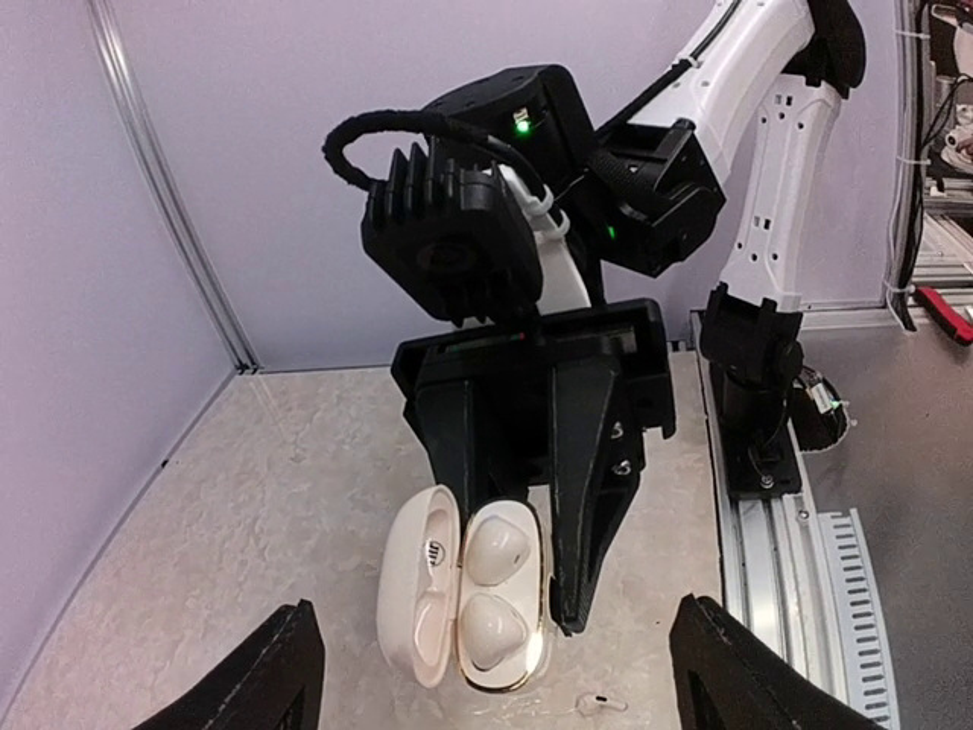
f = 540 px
Side of the charging case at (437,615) with respect to the end effector: left or right?
left
The earbud at (497,551): how far in front of the fingers, along the direction the hand points? Measure in cm.
3.4 cm
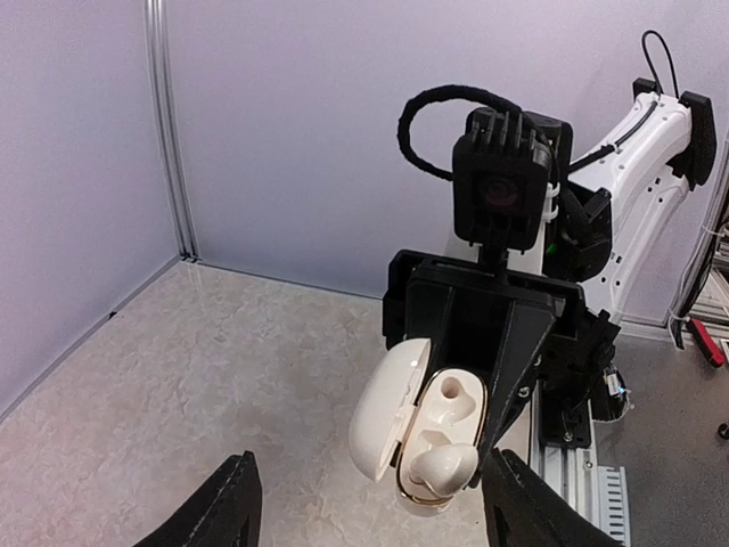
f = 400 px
Side of the earbud at (444,467) with respect to the end effector: left or right?
right
The earbud at (444,467): how far in front of the fingers, along the direction the hand points? Measure in cm.
0.8 cm
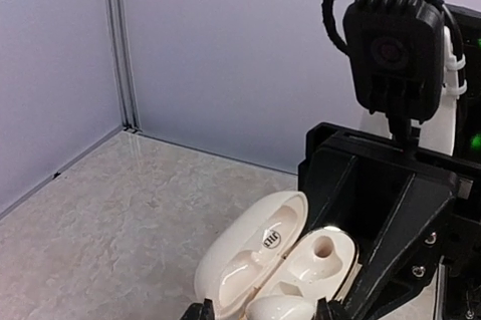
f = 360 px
Side of the green light at (478,140) with respect to the end effector: left or right?
right
The green light at (478,140): how far in front of the fingers, along the direction the hand points? Measure in cm.
13.7 cm
